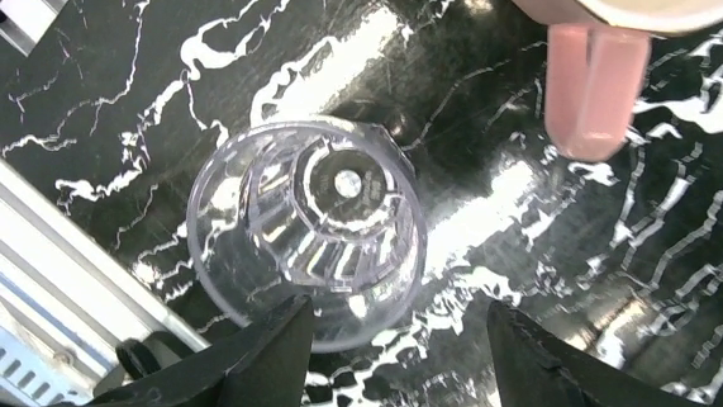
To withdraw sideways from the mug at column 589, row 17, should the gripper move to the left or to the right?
left
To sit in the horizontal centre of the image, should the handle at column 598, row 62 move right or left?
left
